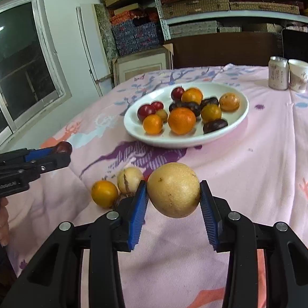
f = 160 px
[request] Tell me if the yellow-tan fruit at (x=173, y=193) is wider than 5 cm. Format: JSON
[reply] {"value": false}
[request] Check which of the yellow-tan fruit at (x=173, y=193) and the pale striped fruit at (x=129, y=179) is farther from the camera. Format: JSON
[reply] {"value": "pale striped fruit"}
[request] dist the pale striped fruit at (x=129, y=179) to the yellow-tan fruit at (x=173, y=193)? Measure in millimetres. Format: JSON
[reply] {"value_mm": 116}
